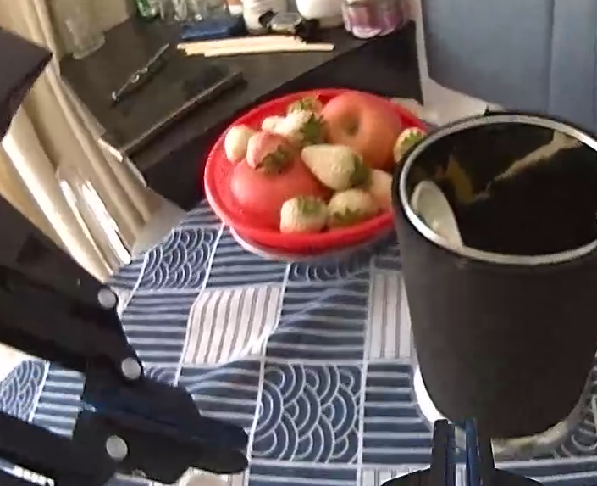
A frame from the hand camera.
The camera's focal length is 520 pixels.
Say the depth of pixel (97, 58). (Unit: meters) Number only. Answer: 0.827
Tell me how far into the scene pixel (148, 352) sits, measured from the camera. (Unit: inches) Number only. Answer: 15.9
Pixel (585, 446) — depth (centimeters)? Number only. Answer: 25.4
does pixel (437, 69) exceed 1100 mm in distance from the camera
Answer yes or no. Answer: no
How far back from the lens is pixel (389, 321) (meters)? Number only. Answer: 0.361
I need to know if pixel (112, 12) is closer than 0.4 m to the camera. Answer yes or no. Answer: no
